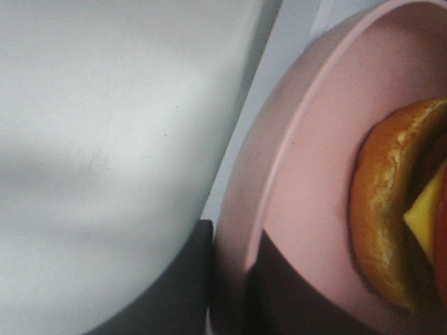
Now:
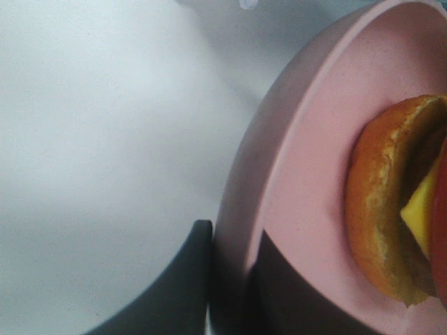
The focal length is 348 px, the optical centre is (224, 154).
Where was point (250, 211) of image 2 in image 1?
moved
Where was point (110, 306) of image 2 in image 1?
out of view
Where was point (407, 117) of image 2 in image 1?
moved
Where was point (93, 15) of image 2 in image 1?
out of view
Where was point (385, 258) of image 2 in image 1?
moved
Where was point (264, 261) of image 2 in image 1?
on the gripper
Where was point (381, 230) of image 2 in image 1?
moved
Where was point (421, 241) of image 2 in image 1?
moved
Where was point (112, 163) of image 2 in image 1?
out of view
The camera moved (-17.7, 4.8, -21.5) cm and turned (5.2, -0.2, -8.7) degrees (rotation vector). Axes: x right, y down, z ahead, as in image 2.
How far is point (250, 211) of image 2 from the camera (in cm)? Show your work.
In image 1: it moved, so can't triangulate
Depth by eye: about 8.7 cm
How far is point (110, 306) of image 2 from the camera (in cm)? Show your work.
In image 1: out of view, so can't triangulate
Depth by eye: about 27.5 cm
